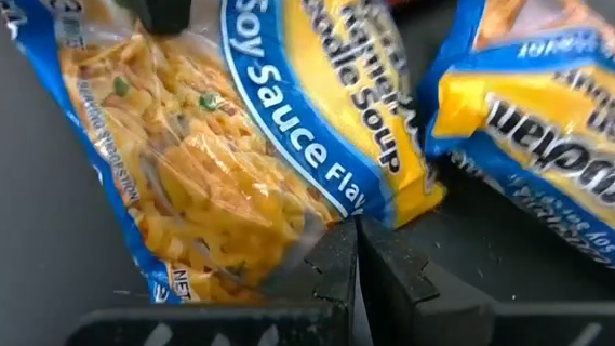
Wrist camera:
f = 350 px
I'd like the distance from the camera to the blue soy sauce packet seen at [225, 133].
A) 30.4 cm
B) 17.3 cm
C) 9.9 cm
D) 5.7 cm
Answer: C) 9.9 cm
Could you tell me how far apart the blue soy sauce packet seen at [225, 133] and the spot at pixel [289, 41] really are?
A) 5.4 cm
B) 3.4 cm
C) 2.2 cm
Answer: B) 3.4 cm
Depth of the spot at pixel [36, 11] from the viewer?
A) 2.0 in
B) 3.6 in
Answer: B) 3.6 in
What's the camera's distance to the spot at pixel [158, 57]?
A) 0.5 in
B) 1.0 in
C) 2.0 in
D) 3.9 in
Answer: D) 3.9 in
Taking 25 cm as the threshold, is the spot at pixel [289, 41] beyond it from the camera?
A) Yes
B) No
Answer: B) No
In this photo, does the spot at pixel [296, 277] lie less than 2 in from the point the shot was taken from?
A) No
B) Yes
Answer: A) No
